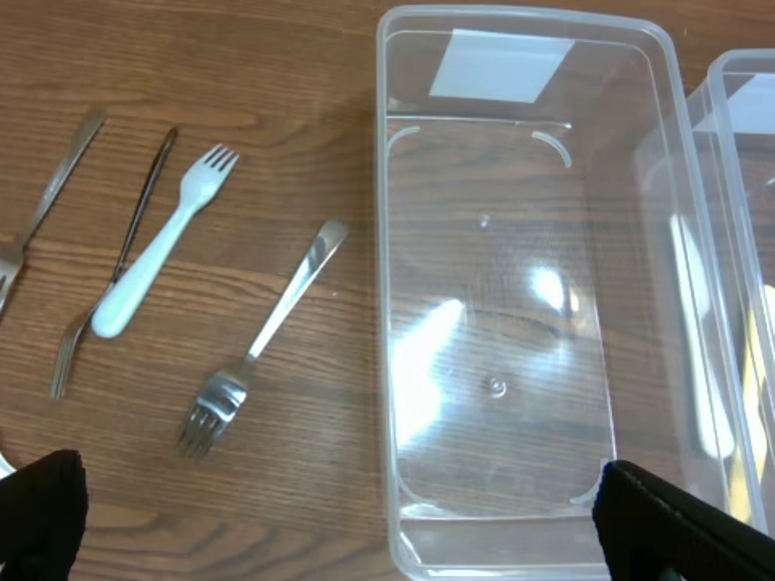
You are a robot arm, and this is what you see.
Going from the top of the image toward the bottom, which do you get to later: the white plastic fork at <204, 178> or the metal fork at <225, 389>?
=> the metal fork
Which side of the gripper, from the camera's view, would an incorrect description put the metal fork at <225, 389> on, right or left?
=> right
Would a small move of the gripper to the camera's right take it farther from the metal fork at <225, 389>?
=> yes
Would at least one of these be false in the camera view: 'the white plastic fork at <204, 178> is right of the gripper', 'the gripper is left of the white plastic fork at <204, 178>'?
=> yes
